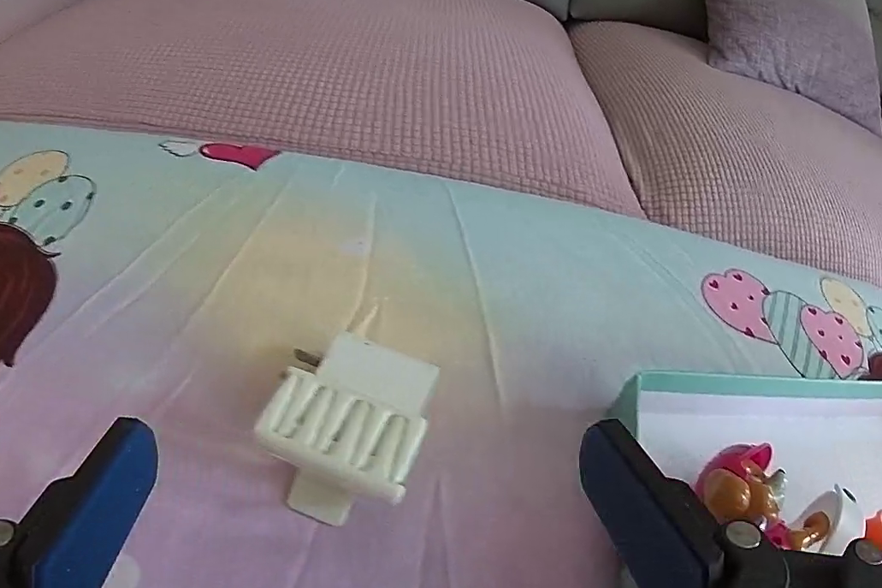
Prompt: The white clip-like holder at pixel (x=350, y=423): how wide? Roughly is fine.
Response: About 5 centimetres.

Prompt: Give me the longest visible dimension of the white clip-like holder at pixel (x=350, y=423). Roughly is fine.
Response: About 7 centimetres.

